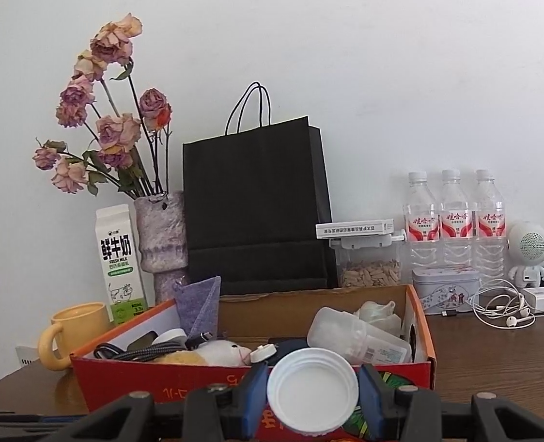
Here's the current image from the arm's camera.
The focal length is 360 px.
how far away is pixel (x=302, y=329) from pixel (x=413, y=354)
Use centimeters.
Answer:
18.1 cm
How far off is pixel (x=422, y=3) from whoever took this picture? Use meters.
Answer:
0.603 m
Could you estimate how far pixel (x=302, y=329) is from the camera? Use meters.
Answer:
0.460 m
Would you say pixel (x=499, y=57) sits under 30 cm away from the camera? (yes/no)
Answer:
no
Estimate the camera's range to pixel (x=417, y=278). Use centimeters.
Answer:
51.4 cm
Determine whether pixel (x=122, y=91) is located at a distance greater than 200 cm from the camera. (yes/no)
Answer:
no
